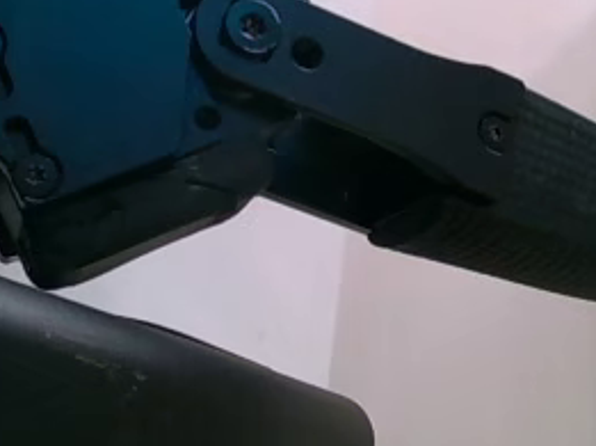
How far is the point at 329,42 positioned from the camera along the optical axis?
88 millimetres

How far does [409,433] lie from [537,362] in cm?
10.3

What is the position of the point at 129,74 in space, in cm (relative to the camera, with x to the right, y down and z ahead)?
(-1.6, -1.4, 8.4)

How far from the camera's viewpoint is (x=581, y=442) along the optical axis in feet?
1.965

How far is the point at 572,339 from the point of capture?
0.626 meters

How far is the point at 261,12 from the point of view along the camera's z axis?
3.39 inches

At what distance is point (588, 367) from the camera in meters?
0.615

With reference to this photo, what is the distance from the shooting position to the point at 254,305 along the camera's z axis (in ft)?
1.615

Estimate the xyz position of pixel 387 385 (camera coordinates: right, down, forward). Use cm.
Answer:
(6.5, 11.7, 66.0)

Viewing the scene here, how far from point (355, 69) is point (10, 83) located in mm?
32

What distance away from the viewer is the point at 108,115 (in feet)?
0.271

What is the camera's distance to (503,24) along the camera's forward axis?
0.768 m

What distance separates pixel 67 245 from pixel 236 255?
39.0 centimetres

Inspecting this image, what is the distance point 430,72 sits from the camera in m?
0.091

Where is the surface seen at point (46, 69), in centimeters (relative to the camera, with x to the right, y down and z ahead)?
(-2.3, -1.4, 8.1)

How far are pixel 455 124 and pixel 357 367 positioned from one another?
0.595 metres
